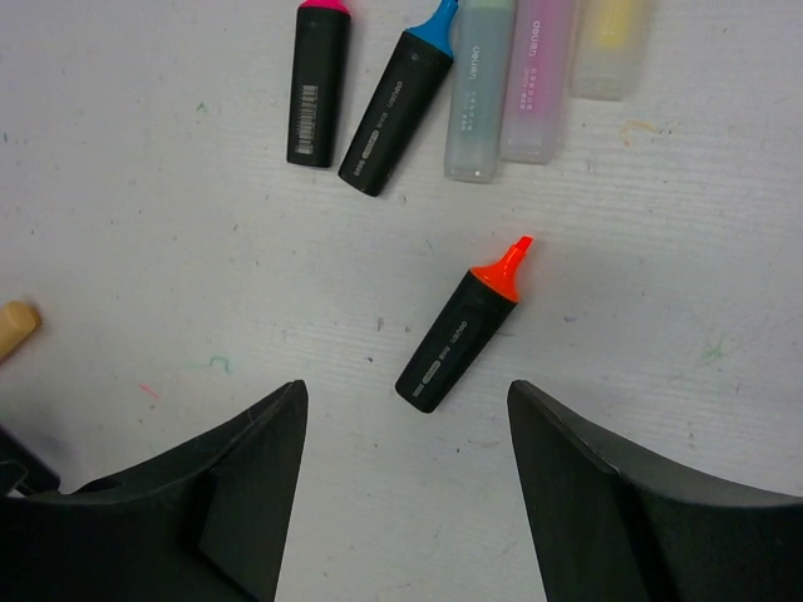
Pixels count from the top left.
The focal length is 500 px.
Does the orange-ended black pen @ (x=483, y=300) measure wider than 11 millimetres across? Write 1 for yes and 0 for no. 1
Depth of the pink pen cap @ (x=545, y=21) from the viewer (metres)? ~0.203 metres
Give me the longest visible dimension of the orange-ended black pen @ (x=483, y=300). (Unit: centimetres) ~9.9 centimetres
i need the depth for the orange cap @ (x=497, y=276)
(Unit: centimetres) ~22.4 centimetres
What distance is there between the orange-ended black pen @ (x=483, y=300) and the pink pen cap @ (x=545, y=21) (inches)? ~4.7 inches
